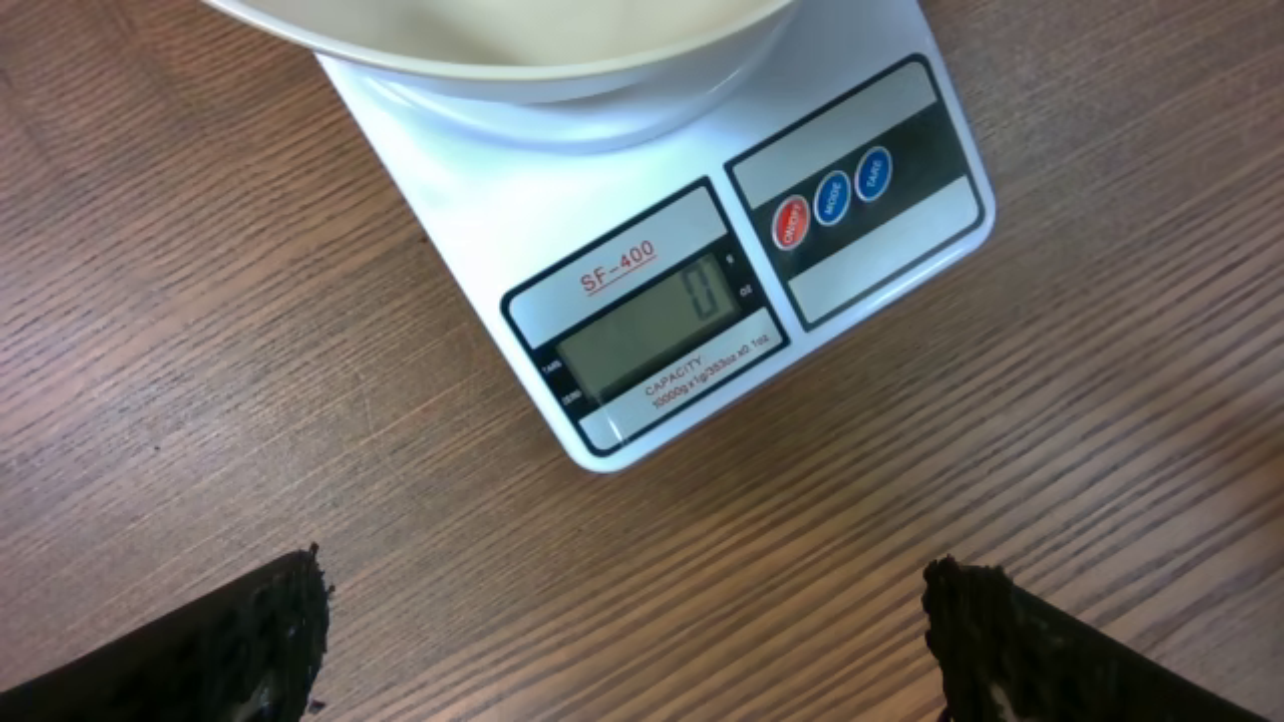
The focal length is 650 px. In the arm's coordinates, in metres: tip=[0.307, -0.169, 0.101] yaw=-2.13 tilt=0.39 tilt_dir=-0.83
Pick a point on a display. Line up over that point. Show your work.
Display: pixel (685, 303)
Going straight down, the gripper lands at: (604, 451)
Error right in the picture ~ 0.021 m
Error up in the picture ~ 0.043 m
Picture right, in the arm's axes = (cos(yaw), sin(yaw)) = (cos(-2.13), sin(-2.13)) = (-0.531, -0.848)
Picture up, in the arm's axes = (-sin(yaw), cos(yaw)) = (0.848, -0.531)
Move = error right * picture right + error up * picture up = 0.021 * (-0.531, -0.848) + 0.043 * (0.848, -0.531) = (0.025, -0.041) m
Target = tip + move = (0.307, -0.169) + (0.025, -0.041) = (0.332, -0.210) m
Distance to move = sqrt(0.025**2 + (-0.041)**2) = 0.048 m
Lined up before the move (within 0.02 m)? 0.048 >= 0.02, so no
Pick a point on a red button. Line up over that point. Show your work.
Red button: pixel (791, 223)
Going straight down, the gripper lands at: (604, 451)
Error right in the picture ~ 0.053 m
Error up in the picture ~ 0.066 m
Picture right, in the arm's axes = (cos(yaw), sin(yaw)) = (cos(-2.13), sin(-2.13)) = (-0.531, -0.848)
Picture up, in the arm's axes = (-sin(yaw), cos(yaw)) = (0.848, -0.531)
Move = error right * picture right + error up * picture up = 0.053 * (-0.531, -0.848) + 0.066 * (0.848, -0.531) = (0.028, -0.080) m
Target = tip + move = (0.307, -0.169) + (0.028, -0.080) = (0.335, -0.249) m
Distance to move = sqrt(0.028**2 + (-0.080)**2) = 0.085 m
Lined up before the move (within 0.02 m)? 0.085 >= 0.02, so no
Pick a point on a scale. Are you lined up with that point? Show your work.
Scale: pixel (679, 221)
Going straight down, the gripper lands at: (604, 451)
Error right in the picture ~ 0.019 m
Error up in the picture ~ 0.065 m
Picture right, in the arm's axes = (cos(yaw), sin(yaw)) = (cos(-2.13), sin(-2.13)) = (-0.531, -0.848)
Picture up, in the arm's axes = (-sin(yaw), cos(yaw)) = (0.848, -0.531)
Move = error right * picture right + error up * picture up = 0.019 * (-0.531, -0.848) + 0.065 * (0.848, -0.531) = (0.045, -0.051) m
Target = tip + move = (0.307, -0.169) + (0.045, -0.051) = (0.352, -0.220) m
Distance to move = sqrt(0.045**2 + (-0.051)**2) = 0.068 m
Lined up (within 0.02 m)? 0.068 >= 0.02, so no
